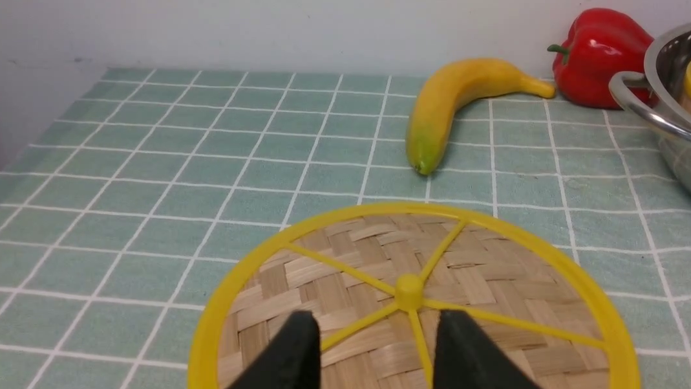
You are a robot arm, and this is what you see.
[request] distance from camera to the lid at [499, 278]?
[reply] 30.2 centimeters
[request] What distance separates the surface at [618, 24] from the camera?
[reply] 46.6 centimeters
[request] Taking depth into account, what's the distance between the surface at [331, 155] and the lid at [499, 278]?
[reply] 18.9 centimeters
